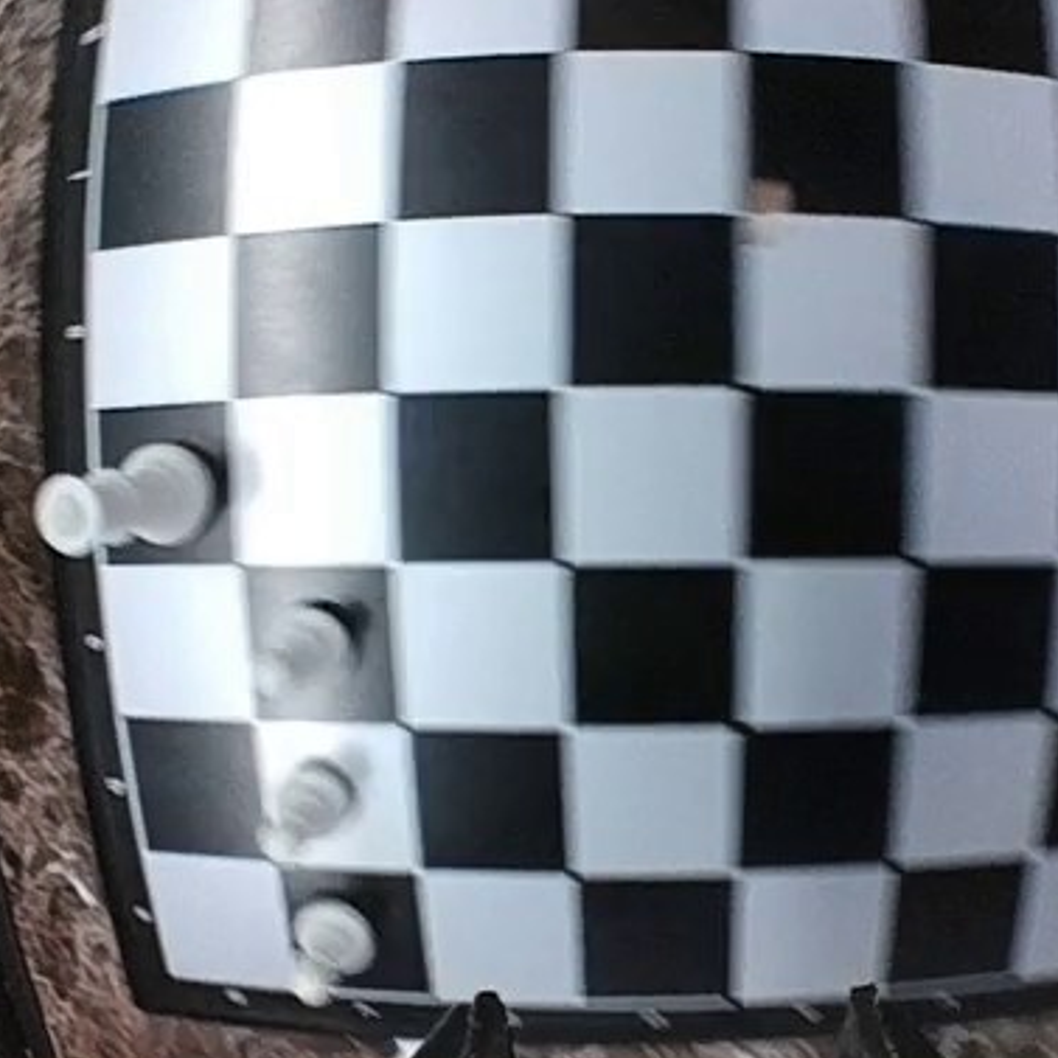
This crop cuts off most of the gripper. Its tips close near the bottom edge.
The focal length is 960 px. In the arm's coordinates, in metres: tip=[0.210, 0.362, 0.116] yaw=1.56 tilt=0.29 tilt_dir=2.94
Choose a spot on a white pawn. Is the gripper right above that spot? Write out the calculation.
White pawn: at (158, 500)
Going straight down, the gripper lands at: (651, 759)
Offset right in the picture ≈ -0.088 m
Offset up in the picture ≈ 0.052 m
Picture right, in the arm's axes = (cos(yaw), sin(yaw)) = (cos(1.56), sin(1.56)) = (0.011, 1.000)
Picture up, in the arm's axes = (-sin(yaw), cos(yaw)) = (-1.000, 0.011)
Move = offset right × picture right + offset up × picture up = -0.088 × (0.011, 1.000) + 0.052 × (-1.000, 0.011) = (-0.053, -0.087) m
Goal = tip + move = (0.210, 0.362) + (-0.053, -0.087) = (0.157, 0.275) m
Distance to move = √((-0.053)² + (-0.087)²) = 0.102 m
Lined up (within 0.02 m)? 0.102 ≥ 0.02, so no
